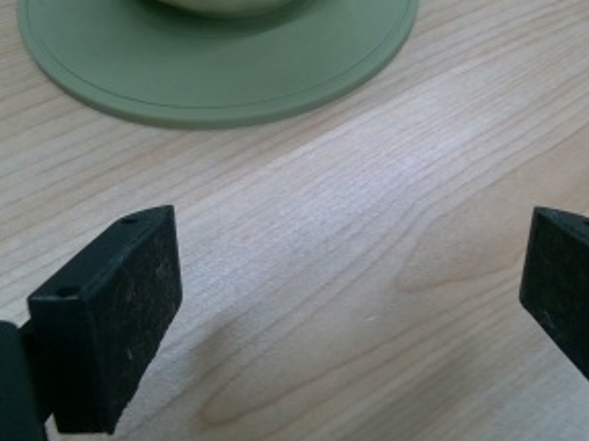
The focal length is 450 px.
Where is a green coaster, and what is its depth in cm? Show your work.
Location: (171, 68)
Edges: (25, 44), (401, 44)
Span in pixels = 401 - 25 = 376 px
Real span ≈ 13.5 cm
Distance from the camera = focal length × real span / span in pixels = 450 × 13.5 / 376 = 16.2 cm
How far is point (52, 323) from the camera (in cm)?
6.1
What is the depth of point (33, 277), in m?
0.119
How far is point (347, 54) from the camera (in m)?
0.159
